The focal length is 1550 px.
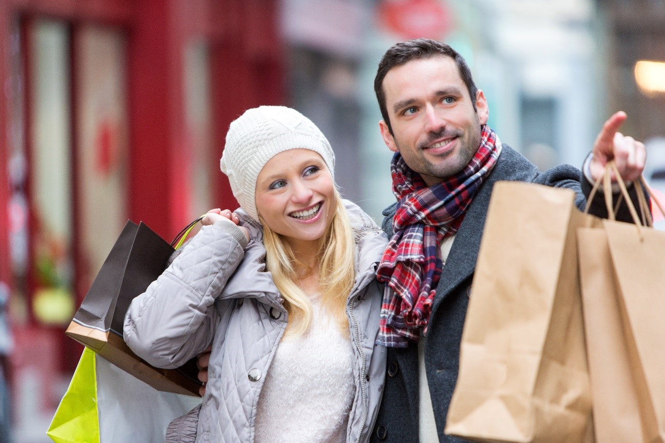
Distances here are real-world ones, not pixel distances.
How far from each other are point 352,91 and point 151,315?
966cm

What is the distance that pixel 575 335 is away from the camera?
11.3 ft

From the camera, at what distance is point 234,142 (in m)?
5.13

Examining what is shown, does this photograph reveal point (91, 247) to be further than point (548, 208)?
Yes

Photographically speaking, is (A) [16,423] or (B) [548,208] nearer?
(B) [548,208]

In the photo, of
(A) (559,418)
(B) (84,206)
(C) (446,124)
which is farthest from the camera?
(B) (84,206)

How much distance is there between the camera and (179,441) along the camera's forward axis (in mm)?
5008

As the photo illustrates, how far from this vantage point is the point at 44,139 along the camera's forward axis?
12.8 m

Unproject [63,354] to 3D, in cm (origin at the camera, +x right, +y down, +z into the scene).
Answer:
(-223, 110, 1279)

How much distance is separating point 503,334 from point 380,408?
151 centimetres

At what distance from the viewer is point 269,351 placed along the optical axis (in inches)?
187

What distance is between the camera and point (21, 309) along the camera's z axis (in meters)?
12.4

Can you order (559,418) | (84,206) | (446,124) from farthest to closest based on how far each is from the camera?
(84,206) → (446,124) → (559,418)

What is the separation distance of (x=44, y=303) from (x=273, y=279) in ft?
26.4

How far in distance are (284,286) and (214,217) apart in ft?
1.16

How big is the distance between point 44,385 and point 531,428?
9382 millimetres

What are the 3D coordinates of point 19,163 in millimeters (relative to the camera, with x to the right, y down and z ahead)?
(-2431, -450, 12000)

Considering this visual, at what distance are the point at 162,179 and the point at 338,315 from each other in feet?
28.3

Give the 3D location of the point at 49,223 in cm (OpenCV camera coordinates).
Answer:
(-235, 1, 1286)

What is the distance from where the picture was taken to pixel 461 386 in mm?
3256

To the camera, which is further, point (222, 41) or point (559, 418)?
point (222, 41)

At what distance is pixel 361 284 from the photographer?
4.81 m

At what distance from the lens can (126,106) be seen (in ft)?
44.7
